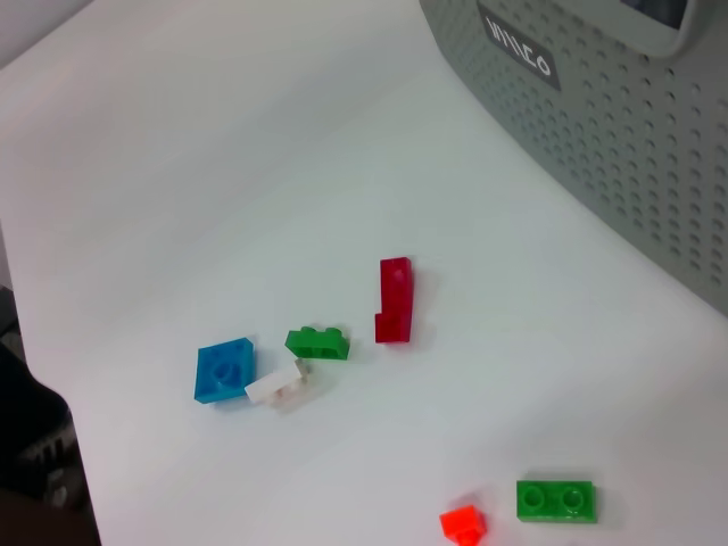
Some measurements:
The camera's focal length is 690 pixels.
Measure how far point column 598, row 319 and point column 315, row 207 are from each other. In cm, please. A rough figure will do. -> Close to 19 centimeters.
Does the camera see point column 262, row 179 from a shorter distance than point column 484, row 214? -> no
How far back from the lens is point column 598, row 319? In cm, please. A rough figure will do. -> It's 33 centimeters away.
